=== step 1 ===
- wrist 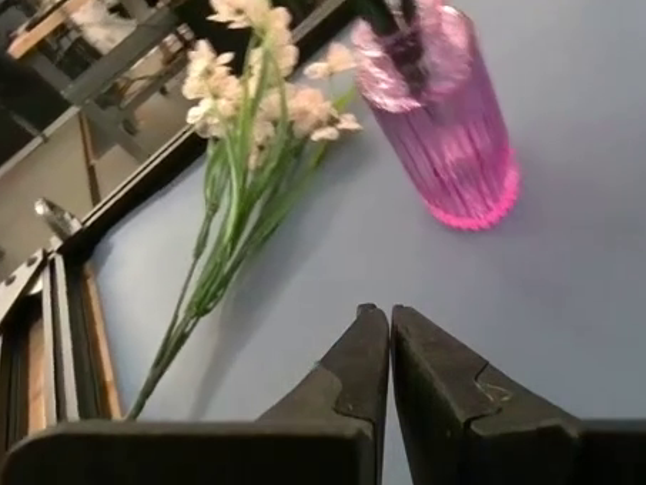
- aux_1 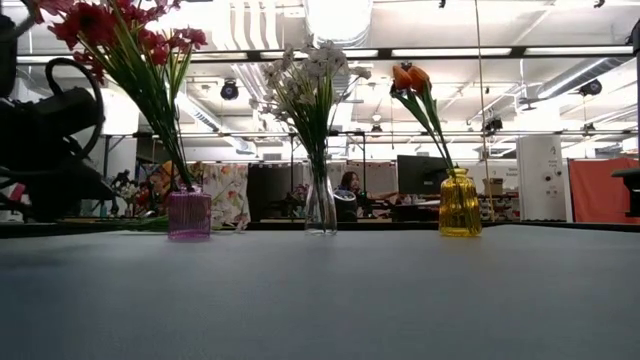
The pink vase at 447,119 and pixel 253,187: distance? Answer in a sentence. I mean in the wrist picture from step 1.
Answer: The pink vase at 447,119 and pixel 253,187 sit about 129 millimeters from each other.
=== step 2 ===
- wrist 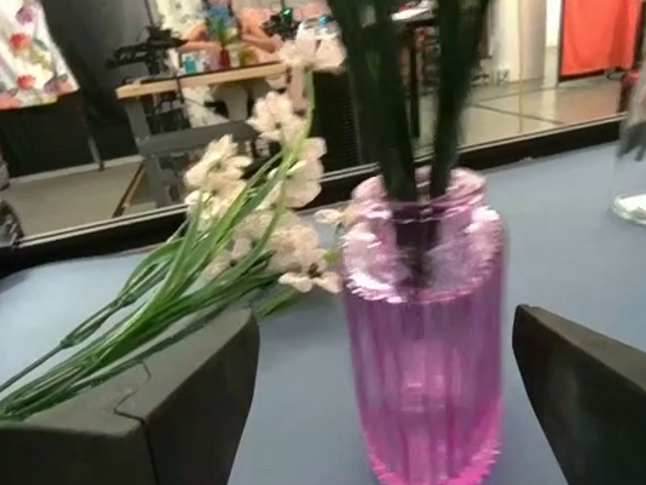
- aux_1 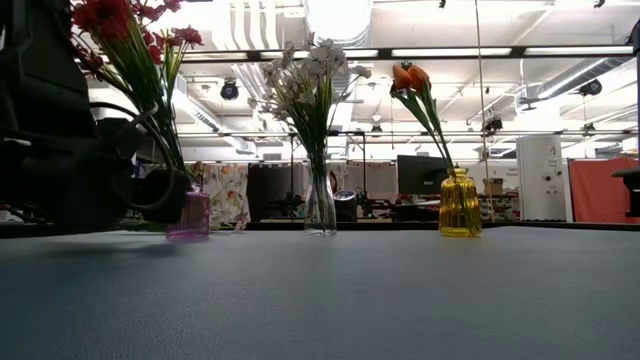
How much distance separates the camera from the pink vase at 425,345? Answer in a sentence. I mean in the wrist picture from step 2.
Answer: The depth at the pink vase at 425,345 is 101 millimeters.
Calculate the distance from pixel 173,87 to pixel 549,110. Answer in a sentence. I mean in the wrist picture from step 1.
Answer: The distance from pixel 173,87 to pixel 549,110 is 3101 millimeters.
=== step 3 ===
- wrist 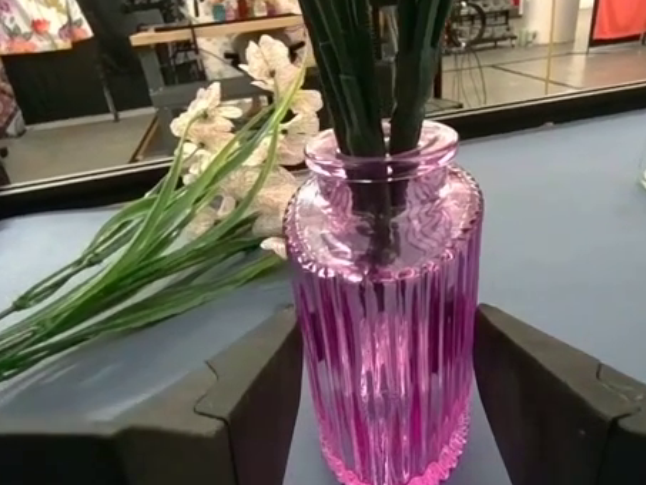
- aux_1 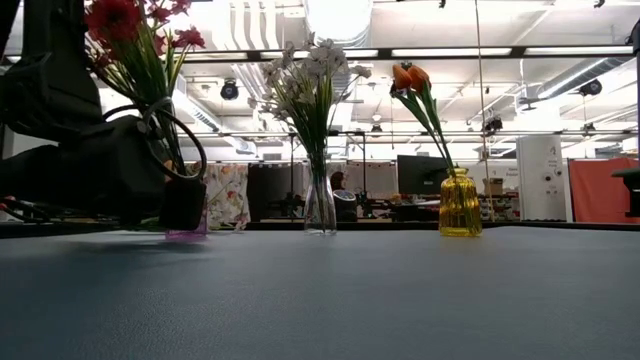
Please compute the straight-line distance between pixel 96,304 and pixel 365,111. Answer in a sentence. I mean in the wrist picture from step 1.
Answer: The vector from pixel 96,304 to pixel 365,111 has a length of 215 millimeters.
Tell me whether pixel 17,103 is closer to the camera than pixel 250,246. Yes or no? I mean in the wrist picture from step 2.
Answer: No
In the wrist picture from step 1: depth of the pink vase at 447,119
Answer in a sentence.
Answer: Judging by eye, the pink vase at 447,119 is 148 millimeters from the camera.
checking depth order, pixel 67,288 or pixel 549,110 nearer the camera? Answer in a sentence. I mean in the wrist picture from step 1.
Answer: In the depth comparison of pixel 67,288 and pixel 549,110, the closer one is pixel 549,110.
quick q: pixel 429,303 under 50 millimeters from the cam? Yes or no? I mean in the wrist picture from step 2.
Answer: No
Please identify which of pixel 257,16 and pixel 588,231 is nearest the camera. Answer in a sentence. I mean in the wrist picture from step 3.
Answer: Comparing pixel 257,16 with pixel 588,231, the nearer to the camera is pixel 588,231.
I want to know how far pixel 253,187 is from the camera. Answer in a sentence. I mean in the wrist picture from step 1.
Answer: The camera sees pixel 253,187 at a depth of 251 millimeters.
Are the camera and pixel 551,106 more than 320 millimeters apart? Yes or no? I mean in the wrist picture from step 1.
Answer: No
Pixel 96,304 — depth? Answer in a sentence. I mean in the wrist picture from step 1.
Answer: Pixel 96,304 is at a depth of 310 millimeters.
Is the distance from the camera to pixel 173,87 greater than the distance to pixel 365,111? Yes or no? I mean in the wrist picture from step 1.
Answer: Yes
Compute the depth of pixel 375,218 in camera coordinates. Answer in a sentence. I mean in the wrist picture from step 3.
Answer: The depth of pixel 375,218 is 87 millimeters.
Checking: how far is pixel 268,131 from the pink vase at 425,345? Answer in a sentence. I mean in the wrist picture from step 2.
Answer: Measured point to point, pixel 268,131 and the pink vase at 425,345 are 190 millimeters apart.
